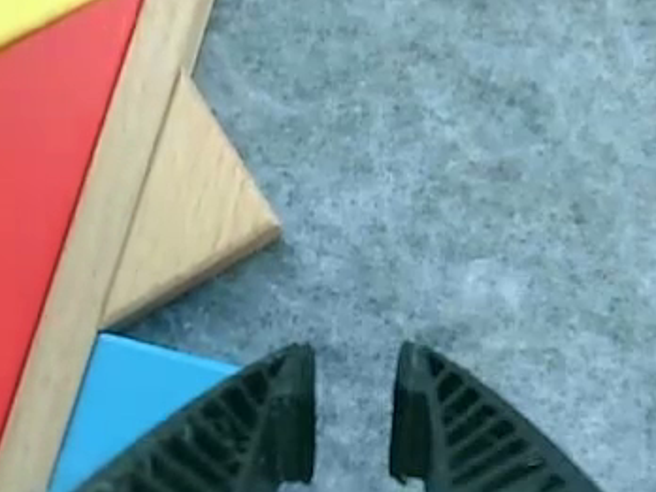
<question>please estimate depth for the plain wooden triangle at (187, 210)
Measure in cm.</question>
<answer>~14 cm</answer>
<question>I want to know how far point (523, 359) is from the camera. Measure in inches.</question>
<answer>~6 in</answer>
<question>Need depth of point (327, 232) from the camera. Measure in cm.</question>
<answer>~15 cm</answer>
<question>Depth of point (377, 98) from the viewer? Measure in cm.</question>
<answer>~16 cm</answer>
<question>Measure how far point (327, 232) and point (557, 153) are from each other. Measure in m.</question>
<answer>~0.04 m</answer>
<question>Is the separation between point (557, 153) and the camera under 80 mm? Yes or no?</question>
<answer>no</answer>
